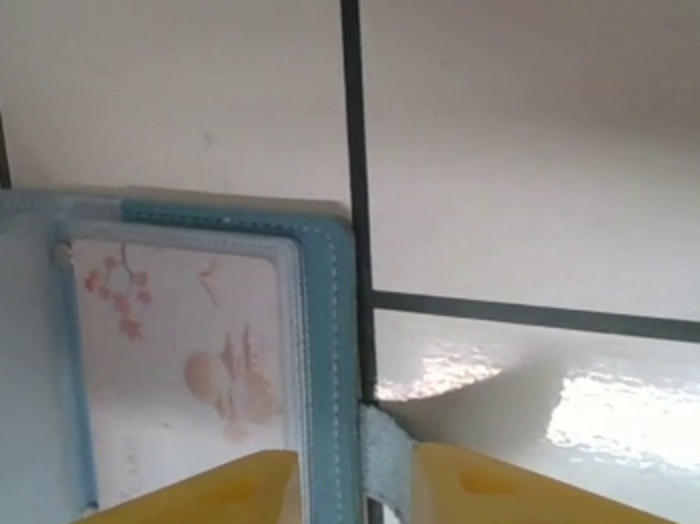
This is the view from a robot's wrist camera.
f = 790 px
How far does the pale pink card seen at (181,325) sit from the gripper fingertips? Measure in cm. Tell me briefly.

Approximately 9.0 cm.

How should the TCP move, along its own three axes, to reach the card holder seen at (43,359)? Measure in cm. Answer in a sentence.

It's 7.2 cm left, 4.5 cm down and 8.2 cm forward.

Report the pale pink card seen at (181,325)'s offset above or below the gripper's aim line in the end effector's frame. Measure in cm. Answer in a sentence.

You'd move 3.1 cm down.

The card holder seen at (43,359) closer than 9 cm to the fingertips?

No.

